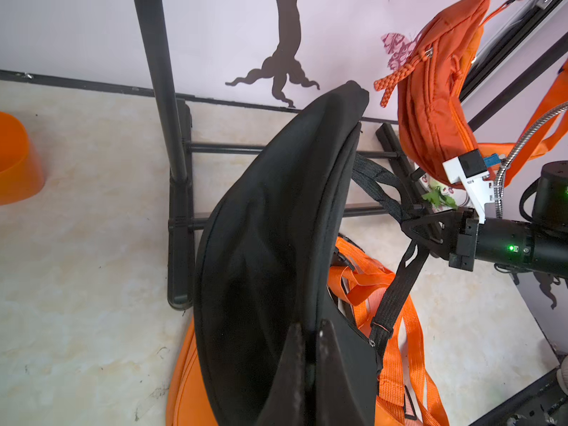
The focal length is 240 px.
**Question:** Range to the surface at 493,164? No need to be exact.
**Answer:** Approximately 293 millimeters

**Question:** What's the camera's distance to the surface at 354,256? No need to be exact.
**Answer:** Approximately 428 millimeters

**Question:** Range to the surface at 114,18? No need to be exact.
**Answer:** Approximately 454 millimeters

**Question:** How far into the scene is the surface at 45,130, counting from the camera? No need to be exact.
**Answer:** Approximately 445 millimeters

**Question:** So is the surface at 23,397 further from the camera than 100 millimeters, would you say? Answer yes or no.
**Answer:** Yes

